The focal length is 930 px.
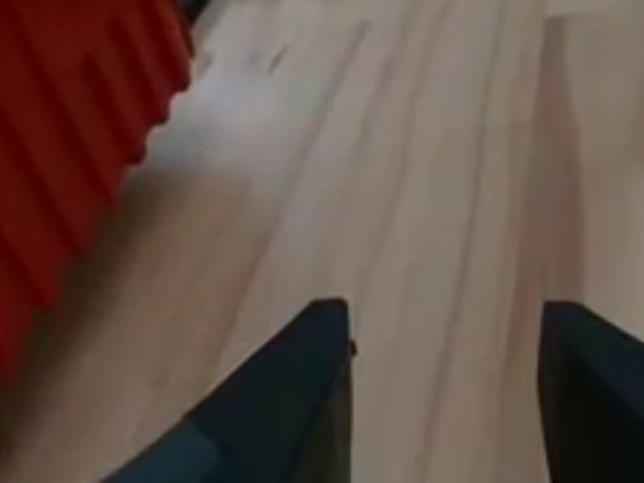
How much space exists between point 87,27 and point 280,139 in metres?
0.136

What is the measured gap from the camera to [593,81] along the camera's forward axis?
472mm

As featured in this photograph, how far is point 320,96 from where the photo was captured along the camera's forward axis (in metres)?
0.538

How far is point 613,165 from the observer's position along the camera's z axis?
0.417m

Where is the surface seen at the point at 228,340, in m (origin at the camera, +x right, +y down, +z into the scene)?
(-0.039, 0.041, 0.401)

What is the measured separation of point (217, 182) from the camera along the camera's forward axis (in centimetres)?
49.7

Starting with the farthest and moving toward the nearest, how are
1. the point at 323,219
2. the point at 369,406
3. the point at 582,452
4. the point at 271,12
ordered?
the point at 271,12 > the point at 323,219 > the point at 369,406 > the point at 582,452

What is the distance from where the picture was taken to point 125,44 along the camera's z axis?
0.438 meters

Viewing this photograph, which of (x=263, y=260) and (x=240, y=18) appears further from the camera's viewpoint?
(x=240, y=18)

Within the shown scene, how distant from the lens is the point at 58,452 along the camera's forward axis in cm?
37.7

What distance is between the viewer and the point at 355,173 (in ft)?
1.539

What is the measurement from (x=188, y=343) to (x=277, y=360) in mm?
324

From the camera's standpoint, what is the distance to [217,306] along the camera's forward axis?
419mm

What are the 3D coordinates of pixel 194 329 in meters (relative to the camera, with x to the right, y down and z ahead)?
(-0.055, 0.038, 0.412)

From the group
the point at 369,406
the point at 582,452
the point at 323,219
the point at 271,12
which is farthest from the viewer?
the point at 271,12

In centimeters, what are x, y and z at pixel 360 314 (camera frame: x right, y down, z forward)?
(1.7, 3.0, 39.0)

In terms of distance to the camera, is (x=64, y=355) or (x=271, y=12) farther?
(x=271, y=12)

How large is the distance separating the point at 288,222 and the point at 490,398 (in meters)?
0.153

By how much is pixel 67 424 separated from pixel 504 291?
185 mm

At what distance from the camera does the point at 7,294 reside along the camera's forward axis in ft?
1.178

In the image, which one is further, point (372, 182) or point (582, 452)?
point (372, 182)

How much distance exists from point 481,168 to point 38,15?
0.684ft
